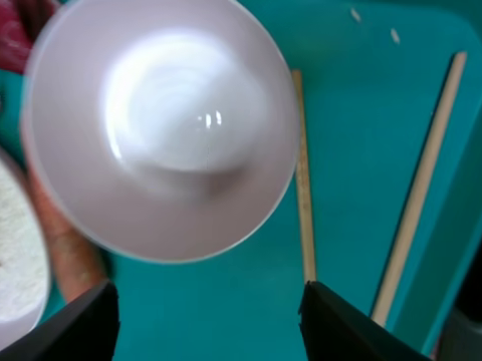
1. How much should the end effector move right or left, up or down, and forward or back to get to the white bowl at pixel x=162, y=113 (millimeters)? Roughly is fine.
left 26 mm, up 30 mm, forward 105 mm
